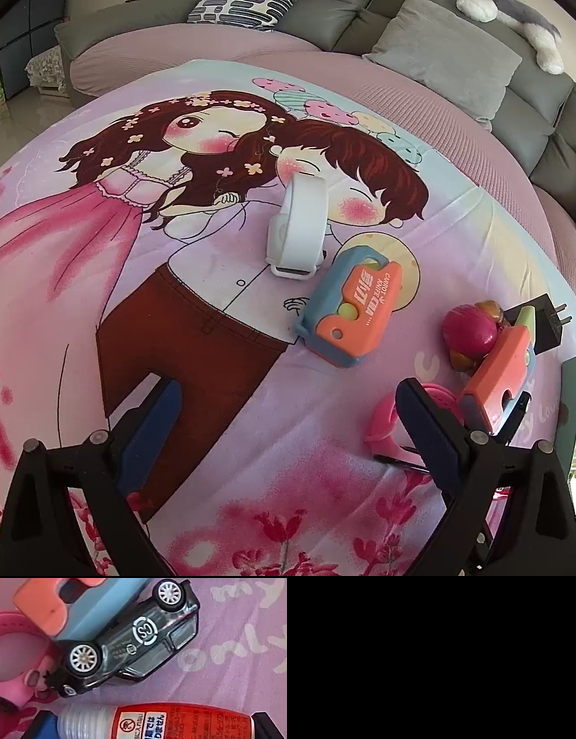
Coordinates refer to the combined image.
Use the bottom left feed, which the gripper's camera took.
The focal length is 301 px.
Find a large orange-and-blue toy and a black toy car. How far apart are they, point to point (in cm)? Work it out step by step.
Large orange-and-blue toy: pixel (96, 578), depth: about 12.0 cm
Black toy car: pixel (130, 639), depth: about 11.3 cm
Difference in the image plane: about 2.9 cm
Depth difference = 12.0 - 11.3 = 0.7 cm
Total distance = sqrt(difference in the image plane^2 + depth difference^2) = sqrt(2.9^2 + 0.7^2) = 3.0 cm
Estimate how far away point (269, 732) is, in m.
0.095
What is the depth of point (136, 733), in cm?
10.5
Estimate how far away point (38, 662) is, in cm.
12.6
